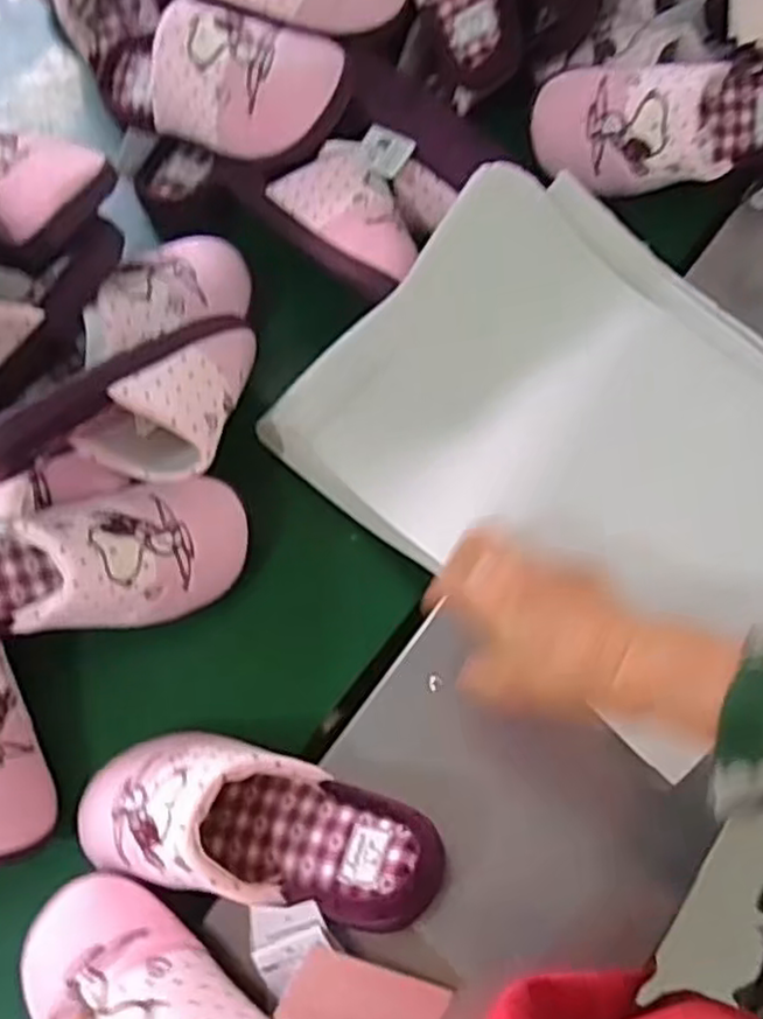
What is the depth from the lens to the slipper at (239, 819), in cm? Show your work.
Edges: (86, 785), (444, 875)
Actual size across the view: about 22.0 cm
Size in pixels = sqrt((444 - 86)^2 + (875 - 785)^2) = 369 px
Focal length: about 800 px
Distance = focal length * actual size / size in pixels = 800 * 22.0 / 369 = 47.7 cm
